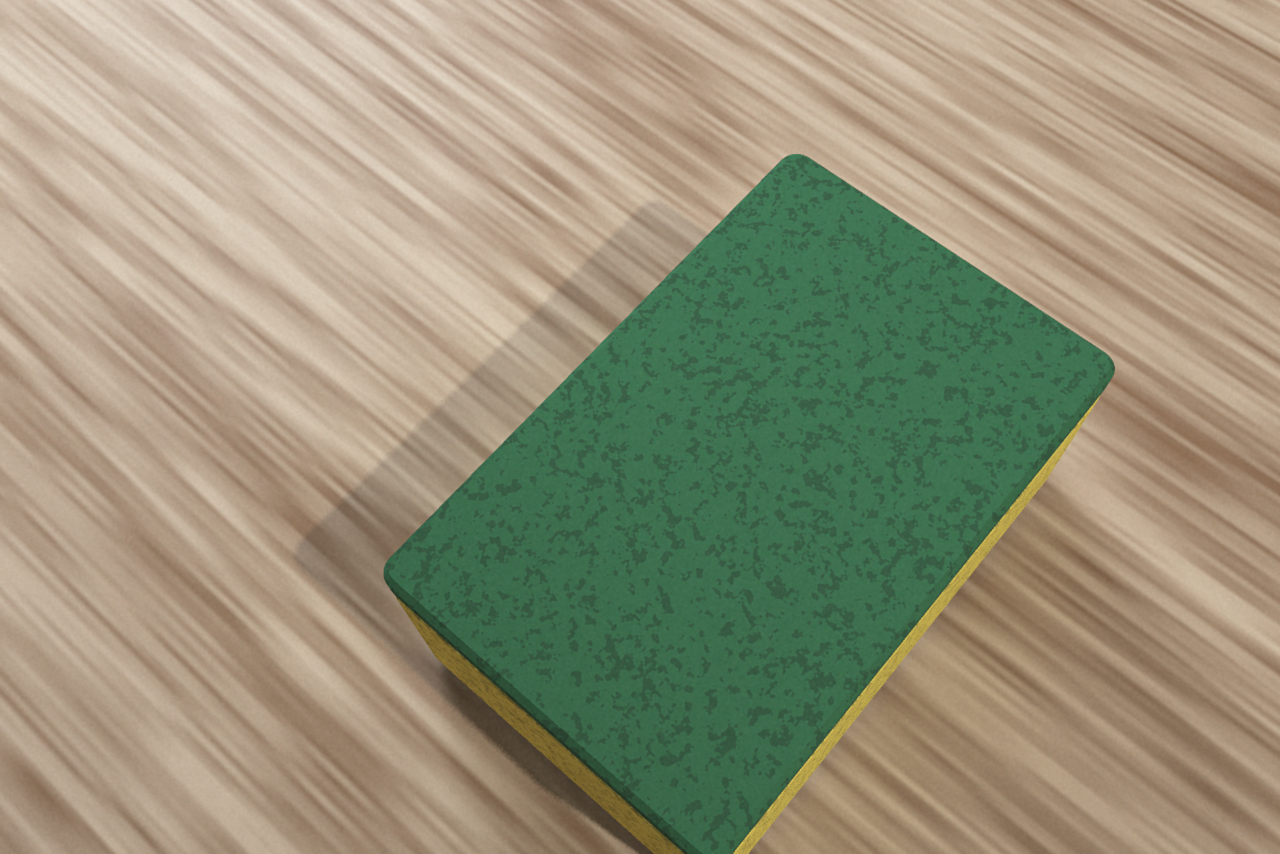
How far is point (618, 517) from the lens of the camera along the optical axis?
0.592 ft

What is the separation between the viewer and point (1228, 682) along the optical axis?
0.21 meters

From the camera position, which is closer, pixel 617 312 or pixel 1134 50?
pixel 617 312

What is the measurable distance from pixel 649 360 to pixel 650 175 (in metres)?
0.07

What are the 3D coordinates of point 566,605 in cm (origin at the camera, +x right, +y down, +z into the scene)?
(-1.0, 2.4, 17.5)

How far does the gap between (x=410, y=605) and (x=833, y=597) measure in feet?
0.19

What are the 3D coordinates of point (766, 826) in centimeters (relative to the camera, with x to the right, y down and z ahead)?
(1.8, 5.8, 19.1)

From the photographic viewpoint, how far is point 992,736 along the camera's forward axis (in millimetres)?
206

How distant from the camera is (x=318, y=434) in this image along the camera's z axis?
0.763ft

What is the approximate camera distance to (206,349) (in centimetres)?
24.1

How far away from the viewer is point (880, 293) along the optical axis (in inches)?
7.64

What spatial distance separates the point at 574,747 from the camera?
0.551ft

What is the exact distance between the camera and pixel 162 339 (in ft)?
0.79

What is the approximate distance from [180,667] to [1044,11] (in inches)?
8.19

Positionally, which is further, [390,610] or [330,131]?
[330,131]

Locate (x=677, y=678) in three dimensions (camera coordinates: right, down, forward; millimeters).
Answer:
(5, 33, 171)

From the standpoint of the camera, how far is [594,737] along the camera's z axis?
0.17 m

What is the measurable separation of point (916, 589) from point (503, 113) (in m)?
0.14

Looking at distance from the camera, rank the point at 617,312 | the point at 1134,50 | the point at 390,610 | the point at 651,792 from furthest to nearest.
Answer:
the point at 1134,50 → the point at 617,312 → the point at 390,610 → the point at 651,792

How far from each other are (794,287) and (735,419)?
0.93 inches

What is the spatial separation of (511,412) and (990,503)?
0.295 feet

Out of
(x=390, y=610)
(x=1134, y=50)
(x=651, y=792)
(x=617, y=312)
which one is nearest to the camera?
(x=651, y=792)

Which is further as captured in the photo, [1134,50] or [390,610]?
[1134,50]
